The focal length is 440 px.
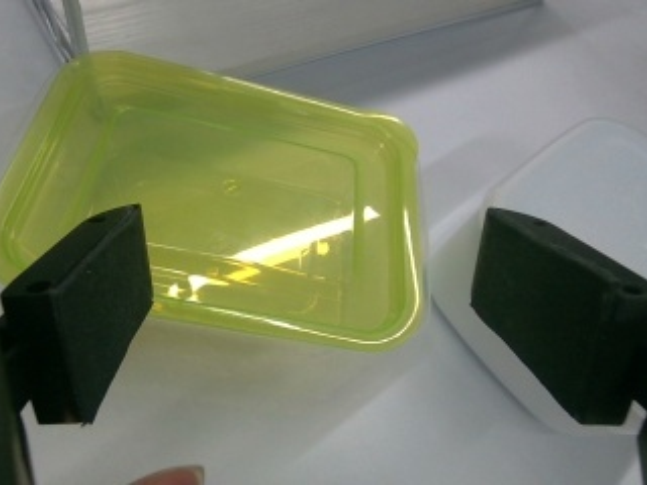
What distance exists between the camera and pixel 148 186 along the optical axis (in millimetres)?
163

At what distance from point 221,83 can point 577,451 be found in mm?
223

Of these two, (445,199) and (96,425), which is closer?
(96,425)

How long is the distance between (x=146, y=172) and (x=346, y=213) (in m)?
0.08

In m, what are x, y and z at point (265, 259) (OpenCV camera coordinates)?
(-0.022, 0.006, 0.165)

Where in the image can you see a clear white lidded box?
(623, 190)

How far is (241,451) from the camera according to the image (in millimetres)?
163

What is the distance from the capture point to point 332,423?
0.586ft

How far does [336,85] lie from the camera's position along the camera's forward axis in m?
0.27

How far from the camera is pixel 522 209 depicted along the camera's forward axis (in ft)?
0.57

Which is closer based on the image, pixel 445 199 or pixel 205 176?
pixel 205 176

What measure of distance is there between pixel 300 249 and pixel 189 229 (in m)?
0.04

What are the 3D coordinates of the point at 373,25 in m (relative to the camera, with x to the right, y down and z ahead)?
(0.033, -0.147, 0.300)

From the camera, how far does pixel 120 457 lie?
5.91 inches

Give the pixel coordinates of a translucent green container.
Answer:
(229, 203)

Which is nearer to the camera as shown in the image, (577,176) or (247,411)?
(247,411)

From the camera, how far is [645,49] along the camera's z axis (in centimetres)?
41.5

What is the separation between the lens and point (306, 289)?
0.542 ft

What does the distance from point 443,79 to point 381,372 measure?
0.21 m
